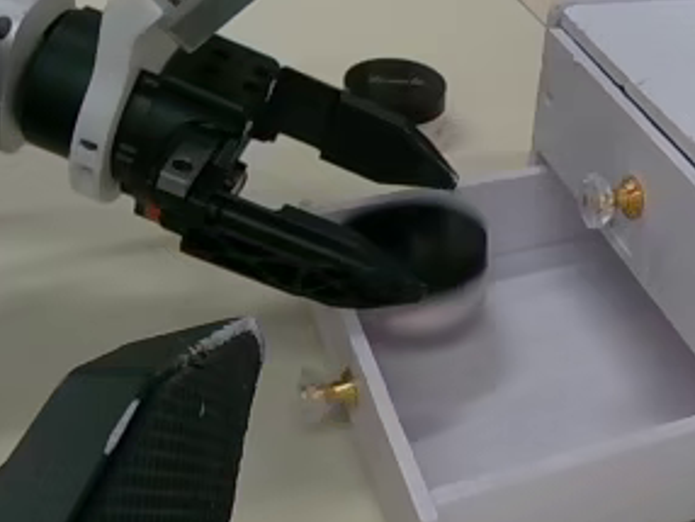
point (295, 122) distance from lens (inches) = 13.7
point (564, 292) distance from lens (inches) = 14.4
excess range of point (144, 8) relative to point (195, 438) (inches) = 7.9
